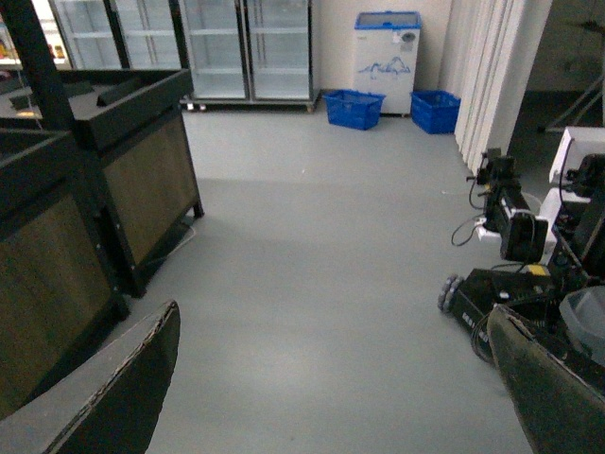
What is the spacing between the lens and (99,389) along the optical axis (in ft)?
0.222

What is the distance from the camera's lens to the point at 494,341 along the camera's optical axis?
9.7 cm

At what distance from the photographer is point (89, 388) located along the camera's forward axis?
6.8 centimetres

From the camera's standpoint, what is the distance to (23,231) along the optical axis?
906 mm

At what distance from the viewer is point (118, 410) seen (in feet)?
0.238

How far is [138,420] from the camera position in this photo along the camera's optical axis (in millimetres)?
80

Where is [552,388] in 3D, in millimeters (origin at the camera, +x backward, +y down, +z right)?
(-77, 32, 51)

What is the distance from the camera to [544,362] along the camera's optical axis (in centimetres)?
7.9

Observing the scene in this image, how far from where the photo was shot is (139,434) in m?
0.081

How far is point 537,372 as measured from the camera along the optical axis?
3.18 inches

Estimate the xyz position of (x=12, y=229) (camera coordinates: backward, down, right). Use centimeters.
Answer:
(-88.5, -0.5, -68.9)
